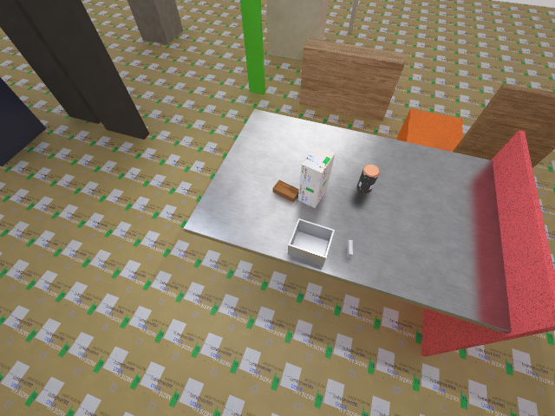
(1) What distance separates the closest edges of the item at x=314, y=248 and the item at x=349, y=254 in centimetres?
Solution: 6 centimeters
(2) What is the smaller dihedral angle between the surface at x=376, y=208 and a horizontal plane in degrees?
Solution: 0°
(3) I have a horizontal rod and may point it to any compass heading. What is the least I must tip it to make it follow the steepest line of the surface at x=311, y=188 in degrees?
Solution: 90°
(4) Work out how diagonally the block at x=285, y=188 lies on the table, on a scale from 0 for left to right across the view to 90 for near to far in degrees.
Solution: 32°
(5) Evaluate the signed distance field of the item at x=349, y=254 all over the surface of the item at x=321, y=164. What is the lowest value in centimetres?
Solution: 20 centimeters
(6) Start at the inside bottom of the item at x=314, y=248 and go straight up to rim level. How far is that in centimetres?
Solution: 8 centimeters
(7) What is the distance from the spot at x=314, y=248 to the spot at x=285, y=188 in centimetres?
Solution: 29 centimeters
